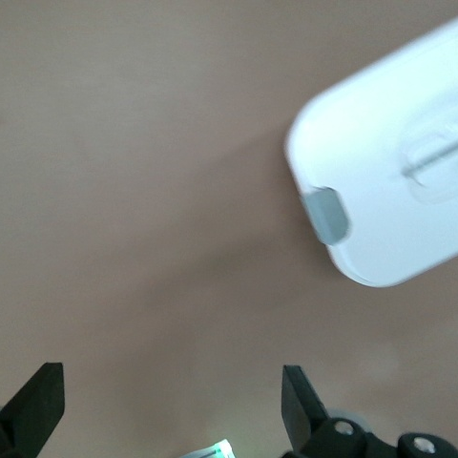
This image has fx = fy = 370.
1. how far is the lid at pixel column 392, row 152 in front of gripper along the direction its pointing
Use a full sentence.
Moving straight along its axis, the tool tip reaches the level of the lid at pixel column 392, row 152 after 25.1 centimeters.
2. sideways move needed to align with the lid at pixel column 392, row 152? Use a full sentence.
The lateral move that lines the hand up with the lid at pixel column 392, row 152 is 22.3 centimeters to the right.
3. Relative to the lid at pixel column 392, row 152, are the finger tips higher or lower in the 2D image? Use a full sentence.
The finger tips are lower in the 2D image.
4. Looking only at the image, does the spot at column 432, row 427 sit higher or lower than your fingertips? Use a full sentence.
In the image, the spot at column 432, row 427 appears lower than the fingertips.
